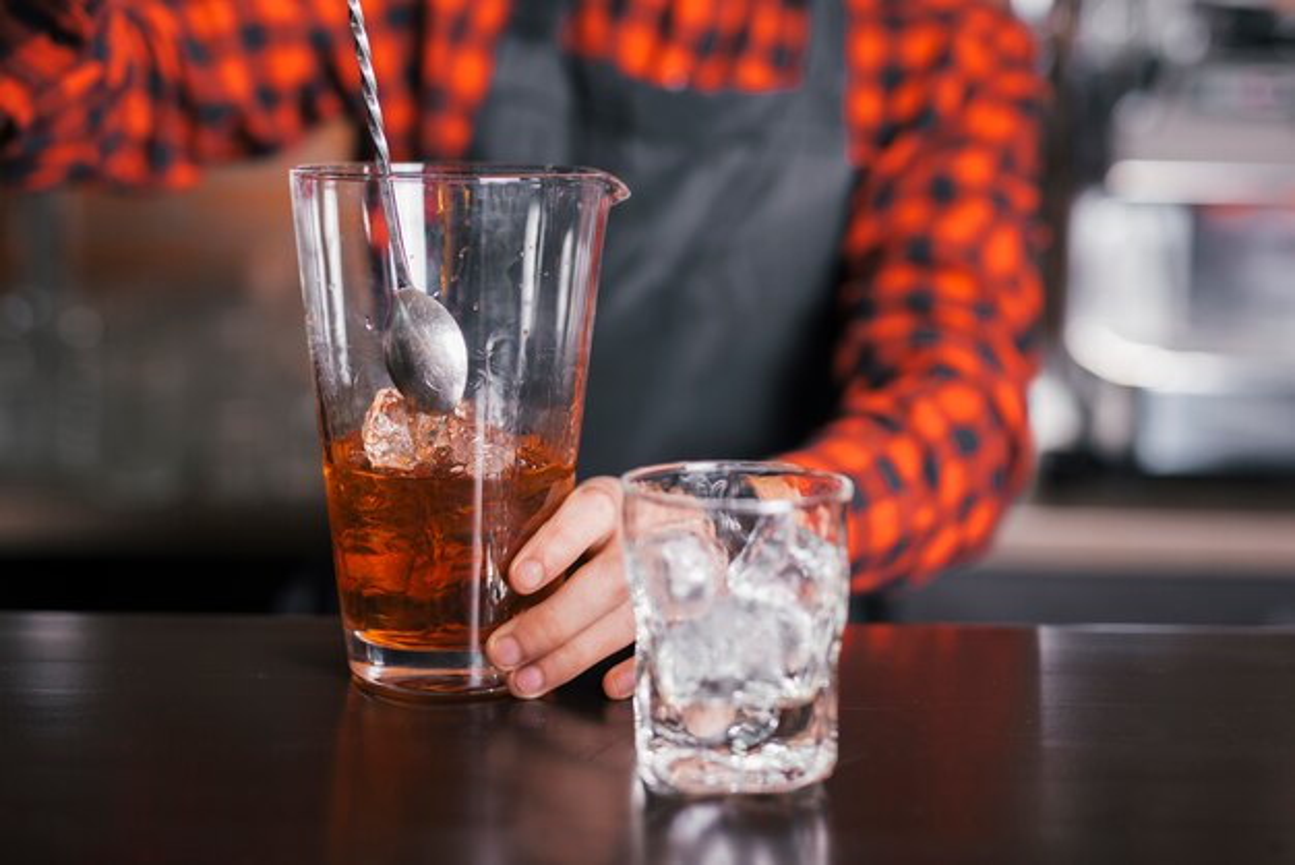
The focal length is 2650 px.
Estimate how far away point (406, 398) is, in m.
0.755
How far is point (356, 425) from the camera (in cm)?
76.3
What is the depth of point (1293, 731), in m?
0.758
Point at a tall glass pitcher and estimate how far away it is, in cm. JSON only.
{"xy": [470, 454], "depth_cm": 75.3}
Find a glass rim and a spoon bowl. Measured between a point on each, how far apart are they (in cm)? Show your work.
Glass rim: at (460, 172), depth ≈ 76.2 cm
Spoon bowl: at (425, 352), depth ≈ 74.8 cm
Offset in the image plane ≈ 5.3 cm
Depth offset = 76.2 - 74.8 = 1.4 cm
Straight-line distance = √(offset in the image plane² + depth offset²) = √(5.3² + 1.4²) = 5.5 cm
